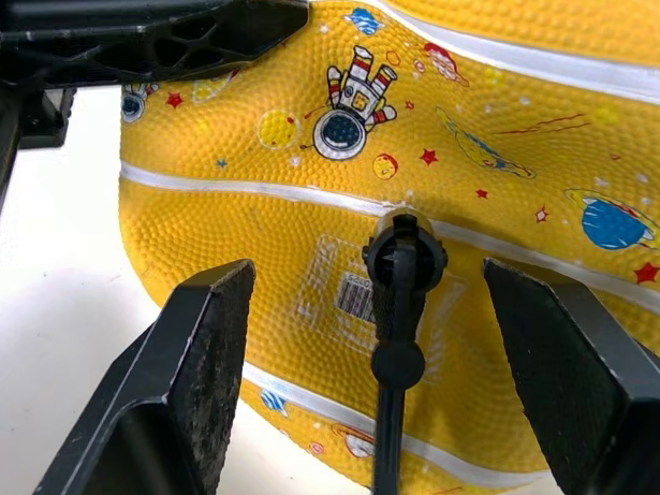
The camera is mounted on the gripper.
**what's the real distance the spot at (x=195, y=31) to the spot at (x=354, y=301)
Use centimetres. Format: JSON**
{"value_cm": 8.6}

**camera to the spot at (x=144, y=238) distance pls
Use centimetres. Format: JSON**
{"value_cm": 13.7}

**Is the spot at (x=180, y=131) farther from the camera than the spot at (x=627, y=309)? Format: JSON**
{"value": true}

